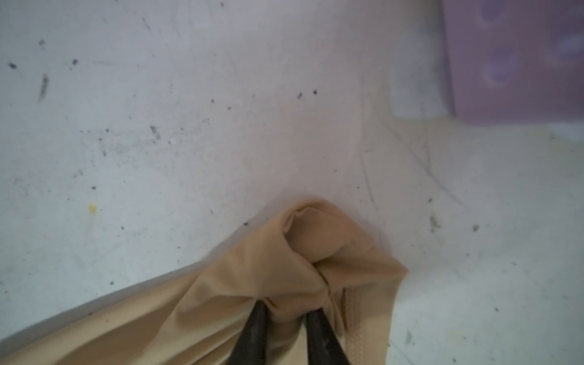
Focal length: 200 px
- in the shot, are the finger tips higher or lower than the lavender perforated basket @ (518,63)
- Lower
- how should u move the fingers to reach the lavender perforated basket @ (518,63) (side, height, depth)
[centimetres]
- Right: 5.8 cm, up: 9.1 cm, back: 0.3 cm
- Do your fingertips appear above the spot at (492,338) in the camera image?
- Yes
